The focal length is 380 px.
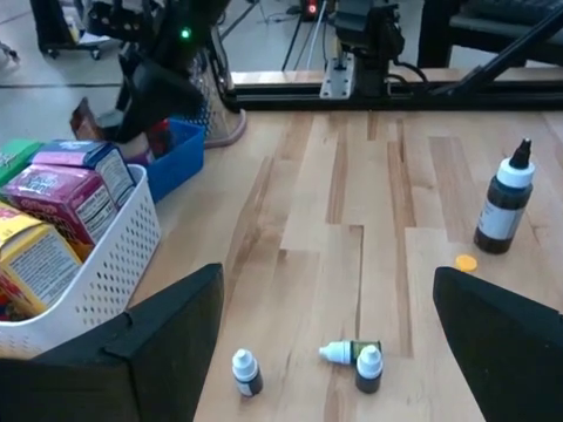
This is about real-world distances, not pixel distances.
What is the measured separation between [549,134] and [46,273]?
0.619 metres

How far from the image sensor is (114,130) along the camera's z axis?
0.411m

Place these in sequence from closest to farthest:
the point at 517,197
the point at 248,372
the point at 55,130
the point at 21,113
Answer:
the point at 248,372 → the point at 517,197 → the point at 55,130 → the point at 21,113

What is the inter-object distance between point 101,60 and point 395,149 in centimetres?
384.0

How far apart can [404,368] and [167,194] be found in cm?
35.3

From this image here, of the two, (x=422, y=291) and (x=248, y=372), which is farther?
(x=422, y=291)

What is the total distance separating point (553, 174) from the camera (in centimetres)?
45.6

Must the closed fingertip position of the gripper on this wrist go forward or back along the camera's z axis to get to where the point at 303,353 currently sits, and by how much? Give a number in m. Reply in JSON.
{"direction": "forward", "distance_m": 0.204}

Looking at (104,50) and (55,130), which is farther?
(104,50)

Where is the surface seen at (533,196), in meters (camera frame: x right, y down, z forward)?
(0.292, -0.017, 0.428)

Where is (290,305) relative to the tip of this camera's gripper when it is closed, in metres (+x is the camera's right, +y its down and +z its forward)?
(-0.006, 0.067, 0.241)

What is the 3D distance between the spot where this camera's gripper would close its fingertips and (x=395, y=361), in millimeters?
227

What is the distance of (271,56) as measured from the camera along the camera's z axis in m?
3.252

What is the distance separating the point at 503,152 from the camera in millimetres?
499

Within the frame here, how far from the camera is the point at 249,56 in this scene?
330.0 cm

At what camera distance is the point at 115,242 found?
0.330 metres

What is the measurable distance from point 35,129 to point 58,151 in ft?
9.234

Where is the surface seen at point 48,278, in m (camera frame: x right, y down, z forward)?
(-0.165, 0.048, 0.274)

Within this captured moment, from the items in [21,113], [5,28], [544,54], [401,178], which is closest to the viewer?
[401,178]

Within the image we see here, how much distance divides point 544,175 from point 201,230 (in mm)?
423

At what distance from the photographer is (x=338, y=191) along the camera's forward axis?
47.0 centimetres

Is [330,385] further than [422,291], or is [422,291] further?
[422,291]

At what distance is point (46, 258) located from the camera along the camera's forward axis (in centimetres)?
27.1

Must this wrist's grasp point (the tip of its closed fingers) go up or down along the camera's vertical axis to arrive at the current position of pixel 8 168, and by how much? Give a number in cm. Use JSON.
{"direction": "up", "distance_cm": 5.7}

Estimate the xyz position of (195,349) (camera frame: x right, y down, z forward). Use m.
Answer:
(-0.019, 0.031, 0.086)

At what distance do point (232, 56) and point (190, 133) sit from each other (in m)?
3.092

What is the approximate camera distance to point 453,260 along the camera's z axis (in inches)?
14.60
